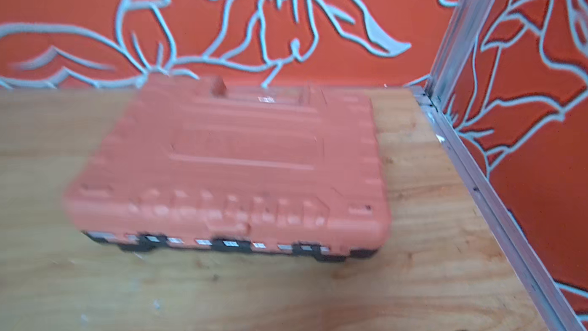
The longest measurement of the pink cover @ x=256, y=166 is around 260 mm.
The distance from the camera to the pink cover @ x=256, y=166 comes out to 256 mm.
